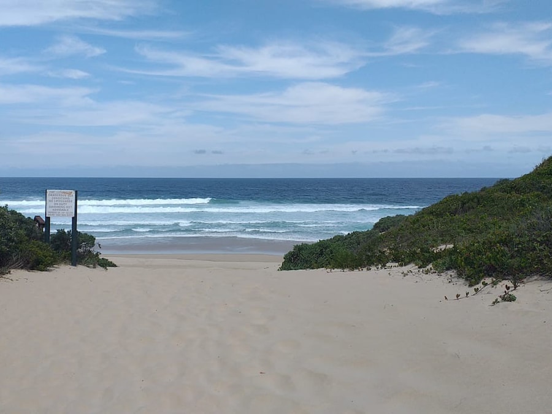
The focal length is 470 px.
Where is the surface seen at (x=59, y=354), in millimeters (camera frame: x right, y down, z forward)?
(-2308, 1574, 4899)

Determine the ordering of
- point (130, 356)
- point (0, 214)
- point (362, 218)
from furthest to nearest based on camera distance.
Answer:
1. point (362, 218)
2. point (0, 214)
3. point (130, 356)

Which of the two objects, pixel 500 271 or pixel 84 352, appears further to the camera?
pixel 500 271

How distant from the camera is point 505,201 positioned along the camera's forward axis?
490 inches

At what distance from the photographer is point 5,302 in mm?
6679

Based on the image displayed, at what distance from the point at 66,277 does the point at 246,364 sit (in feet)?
18.0

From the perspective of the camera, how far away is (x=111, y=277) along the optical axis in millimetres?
8948

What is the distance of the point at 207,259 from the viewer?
60.0 ft

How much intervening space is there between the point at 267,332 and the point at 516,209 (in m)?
8.45

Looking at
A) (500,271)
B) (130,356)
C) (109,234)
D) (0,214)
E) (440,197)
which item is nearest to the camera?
(130,356)

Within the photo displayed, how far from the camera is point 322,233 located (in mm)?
26559

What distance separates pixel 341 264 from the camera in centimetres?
951

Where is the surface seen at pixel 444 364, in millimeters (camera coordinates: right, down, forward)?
(1422, 1337, 4083)

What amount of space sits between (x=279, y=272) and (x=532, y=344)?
246 inches

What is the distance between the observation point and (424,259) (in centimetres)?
814

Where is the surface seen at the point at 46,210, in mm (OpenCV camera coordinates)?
(-5172, 84, 10347)

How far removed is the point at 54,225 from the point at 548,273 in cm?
2651

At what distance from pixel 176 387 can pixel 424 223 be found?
365 inches

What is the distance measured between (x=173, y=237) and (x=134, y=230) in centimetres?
353

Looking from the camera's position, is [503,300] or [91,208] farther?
[91,208]

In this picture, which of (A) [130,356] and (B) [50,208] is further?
(B) [50,208]

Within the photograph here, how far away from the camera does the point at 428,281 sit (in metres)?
6.93

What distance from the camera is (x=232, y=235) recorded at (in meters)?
25.8
